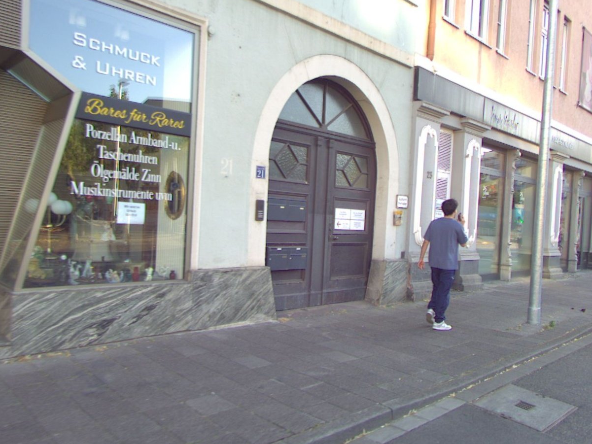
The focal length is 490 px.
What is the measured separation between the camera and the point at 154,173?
4.92m

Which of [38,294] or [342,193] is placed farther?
[342,193]

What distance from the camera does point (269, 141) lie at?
21.3 ft

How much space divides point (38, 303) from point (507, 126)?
985cm

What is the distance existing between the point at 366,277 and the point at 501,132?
5023mm

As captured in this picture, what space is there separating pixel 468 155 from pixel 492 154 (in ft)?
12.1

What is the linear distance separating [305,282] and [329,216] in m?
1.03

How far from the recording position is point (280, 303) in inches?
264

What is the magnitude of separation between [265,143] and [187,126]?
1181mm

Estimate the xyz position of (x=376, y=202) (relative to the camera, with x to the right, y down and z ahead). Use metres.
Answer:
(1.31, -0.31, 8.15)

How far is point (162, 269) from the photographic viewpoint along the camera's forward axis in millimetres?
5313

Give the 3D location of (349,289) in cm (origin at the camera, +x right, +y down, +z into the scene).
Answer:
(83, 102, 777)

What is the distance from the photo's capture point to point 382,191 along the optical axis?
8167 millimetres

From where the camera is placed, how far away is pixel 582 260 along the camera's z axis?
16.7 m

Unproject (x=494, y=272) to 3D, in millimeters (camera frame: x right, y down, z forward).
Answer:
(4545, 1128, 11589)

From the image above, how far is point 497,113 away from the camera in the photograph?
10.3m

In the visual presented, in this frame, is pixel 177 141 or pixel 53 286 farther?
pixel 177 141

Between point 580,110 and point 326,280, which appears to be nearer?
point 326,280

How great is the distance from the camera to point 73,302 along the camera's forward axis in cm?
435

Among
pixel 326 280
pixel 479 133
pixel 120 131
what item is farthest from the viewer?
pixel 479 133

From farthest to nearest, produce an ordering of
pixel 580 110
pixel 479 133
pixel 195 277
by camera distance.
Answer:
1. pixel 580 110
2. pixel 479 133
3. pixel 195 277

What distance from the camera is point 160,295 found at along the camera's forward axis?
5.03m

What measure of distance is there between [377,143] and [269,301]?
3362mm
